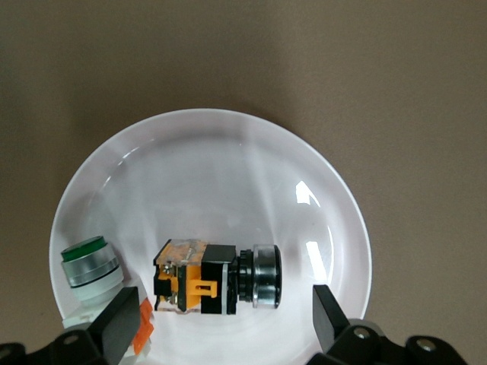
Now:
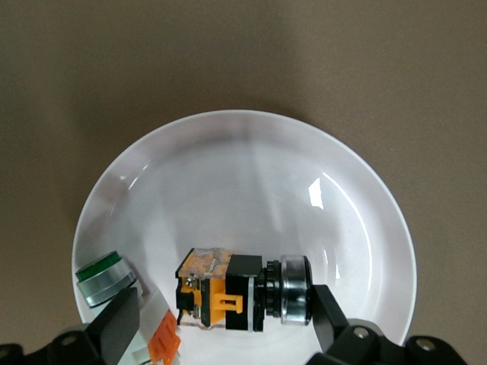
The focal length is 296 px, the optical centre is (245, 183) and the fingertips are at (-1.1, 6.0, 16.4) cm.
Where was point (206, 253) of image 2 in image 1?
[182, 243]
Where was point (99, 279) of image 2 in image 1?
[83, 261]
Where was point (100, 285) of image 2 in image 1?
[83, 267]
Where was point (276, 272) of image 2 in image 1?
[248, 260]
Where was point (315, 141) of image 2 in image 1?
[285, 142]
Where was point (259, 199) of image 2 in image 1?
[234, 194]
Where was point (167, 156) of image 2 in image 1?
[148, 148]
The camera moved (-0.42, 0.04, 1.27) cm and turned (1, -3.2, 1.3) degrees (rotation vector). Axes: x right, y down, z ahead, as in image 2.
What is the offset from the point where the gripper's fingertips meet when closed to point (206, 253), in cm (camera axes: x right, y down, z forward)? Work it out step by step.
Match in image 1: (182, 243)
Lens distortion: small
Without the rotation = (182, 243) rotated by (-1, 3.2, -1.3) degrees = (200, 249)
Disparity in x = 200 − 206 = -6 px, too small to triangulate
Depth ≈ 16.1 cm
Right of the camera = (x − centre x) × depth / focal length = (206 − 245) × 16.1 / 296 = -2.1 cm
Down from the camera = (y − centre y) × depth / focal length = (253 − 183) × 16.1 / 296 = 3.8 cm
Offset = (right, down, depth) − fingertips = (-2.1, 3.8, 16.1) − (-1.1, 6.0, 16.4) = (-1.0, -2.2, -0.3) cm
Between the fingers? no
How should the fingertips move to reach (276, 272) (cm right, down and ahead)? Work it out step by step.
Match in image 1: (248, 260)
Lens distortion: small, but there's too little parallax to triangulate reliably
Depth ≈ 14.7 cm
Right of the camera = (x − centre x) × depth / focal length = (276 − 245) × 14.7 / 296 = 1.5 cm
Down from the camera = (y − centre y) × depth / focal length = (272 − 183) × 14.7 / 296 = 4.4 cm
Offset = (right, down, depth) − fingertips = (1.5, 4.4, 14.7) − (-1.1, 6.0, 16.4) = (2.6, -1.6, -1.7) cm
Between the fingers? maybe
